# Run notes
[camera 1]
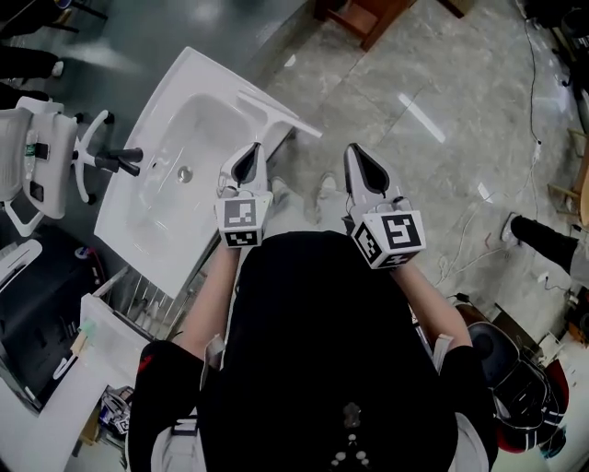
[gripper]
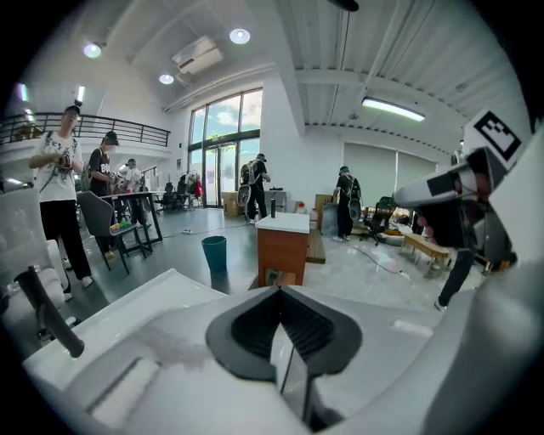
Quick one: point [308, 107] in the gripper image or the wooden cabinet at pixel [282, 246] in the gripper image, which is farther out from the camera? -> Point [308, 107] in the gripper image is the farther one.
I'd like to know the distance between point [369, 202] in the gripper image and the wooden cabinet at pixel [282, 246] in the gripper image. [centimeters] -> It comes to 343 cm.
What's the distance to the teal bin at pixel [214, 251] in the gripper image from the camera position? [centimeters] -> 101 cm, roughly.
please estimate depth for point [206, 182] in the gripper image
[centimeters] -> The depth is 442 cm.
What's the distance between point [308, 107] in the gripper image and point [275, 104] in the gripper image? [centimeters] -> approx 149 cm
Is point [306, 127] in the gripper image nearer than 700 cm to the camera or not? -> yes
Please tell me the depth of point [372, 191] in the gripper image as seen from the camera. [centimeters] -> Maybe 304 cm.
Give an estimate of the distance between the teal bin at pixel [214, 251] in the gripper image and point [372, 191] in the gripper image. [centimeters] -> Straight line: 393 cm.
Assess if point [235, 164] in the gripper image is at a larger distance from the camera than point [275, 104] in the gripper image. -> yes
